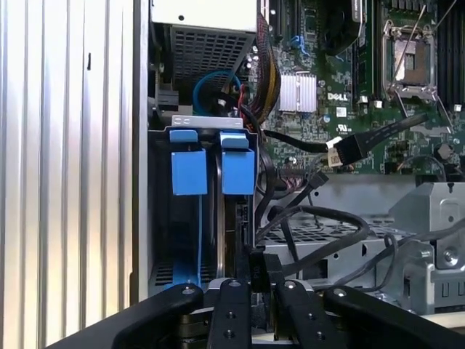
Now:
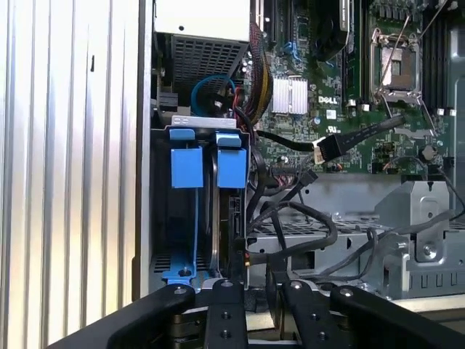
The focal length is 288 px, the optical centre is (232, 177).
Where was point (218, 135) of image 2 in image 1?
[222, 136]
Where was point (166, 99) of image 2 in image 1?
[166, 98]
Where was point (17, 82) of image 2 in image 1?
[9, 82]
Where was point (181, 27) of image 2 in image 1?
[181, 17]
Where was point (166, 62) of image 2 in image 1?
[166, 57]
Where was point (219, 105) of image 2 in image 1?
[223, 104]
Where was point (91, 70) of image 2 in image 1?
[88, 69]
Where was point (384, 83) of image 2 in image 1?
[397, 78]
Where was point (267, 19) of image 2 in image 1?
[273, 12]
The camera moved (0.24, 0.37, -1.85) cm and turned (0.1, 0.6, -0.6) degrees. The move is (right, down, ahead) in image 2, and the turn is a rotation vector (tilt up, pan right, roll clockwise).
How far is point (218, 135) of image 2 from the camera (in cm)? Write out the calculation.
Same point in image 1: (222, 136)
Lens distortion: small
With the camera's turn undone = (222, 136) rotated by (-0.1, -0.6, 0.6) degrees = (219, 136)
Disparity in x = 219 - 218 = 1 px, too small to triangulate
Depth ≈ 19.5 cm
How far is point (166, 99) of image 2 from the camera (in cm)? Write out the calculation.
Same point in image 1: (166, 98)
Lens distortion: small
With the camera's turn undone = (166, 98) rotated by (-0.1, -0.6, 0.6) degrees = (164, 98)
Disparity in x = 164 - 166 = -2 px, too small to triangulate
Depth ≈ 20.3 cm
